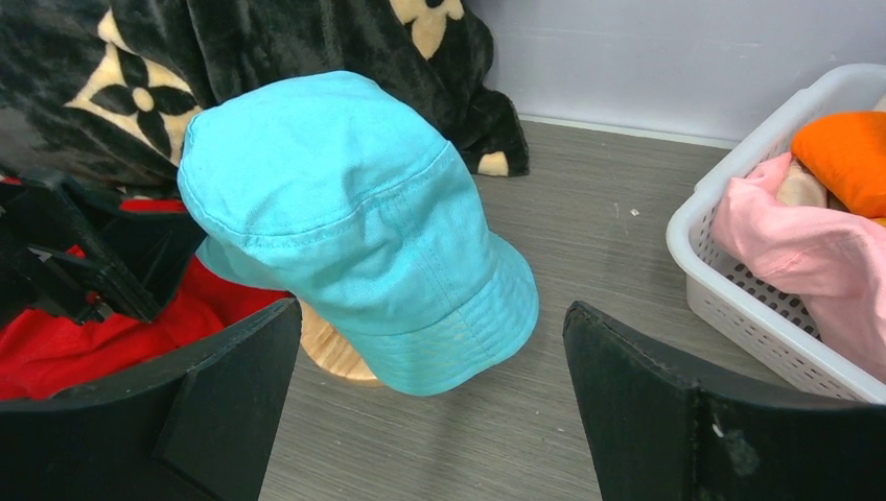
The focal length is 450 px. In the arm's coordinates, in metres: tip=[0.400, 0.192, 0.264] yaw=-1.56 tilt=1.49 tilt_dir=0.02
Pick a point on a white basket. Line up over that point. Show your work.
White basket: pixel (761, 317)
Going straight down, the gripper lands at: (479, 461)
Offset right in the image ≈ 0.181 m
Offset up in the image ≈ 0.052 m
Image right, in the arm's axes = (cos(yaw), sin(yaw)) = (cos(-1.56), sin(-1.56)) = (0.011, -1.000)
Image up, in the arm's axes = (-sin(yaw), cos(yaw)) = (1.000, 0.011)
Move = offset right · image right + offset up · image up = 0.181 · (0.011, -1.000) + 0.052 · (1.000, 0.011) = (0.054, -0.180) m
Target = tip + move = (0.400, 0.192) + (0.054, -0.180) = (0.454, 0.012) m
Distance to move = √(0.054² + (-0.180)²) = 0.188 m
Already lined up (within 0.02 m)? 0.188 ≥ 0.02, so no
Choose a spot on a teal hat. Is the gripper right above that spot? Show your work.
Teal hat: pixel (330, 195)
Going straight down, the gripper lands at: (479, 461)
Offset right in the image ≈ -0.049 m
Offset up in the image ≈ 0.075 m
Image right, in the arm's axes = (cos(yaw), sin(yaw)) = (cos(-1.56), sin(-1.56)) = (0.011, -1.000)
Image up, in the arm's axes = (-sin(yaw), cos(yaw)) = (1.000, 0.011)
Move = offset right · image right + offset up · image up = -0.049 · (0.011, -1.000) + 0.075 · (1.000, 0.011) = (0.074, 0.050) m
Target = tip + move = (0.400, 0.192) + (0.074, 0.050) = (0.474, 0.242) m
Distance to move = √(0.074² + 0.050²) = 0.089 m
Lined up (within 0.02 m)? 0.089 ≥ 0.02, so no
